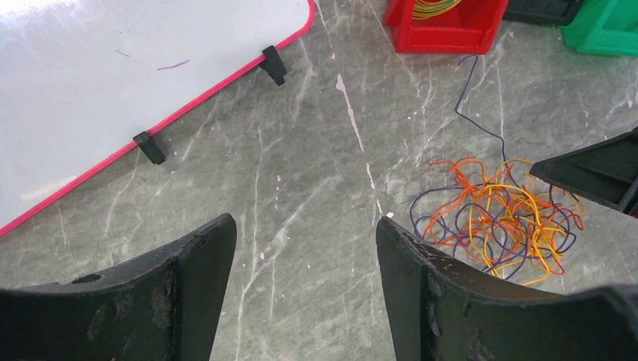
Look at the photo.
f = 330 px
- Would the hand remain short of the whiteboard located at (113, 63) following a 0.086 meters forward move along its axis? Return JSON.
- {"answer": true}
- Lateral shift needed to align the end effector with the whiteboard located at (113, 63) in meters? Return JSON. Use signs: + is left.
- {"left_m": 0.173}
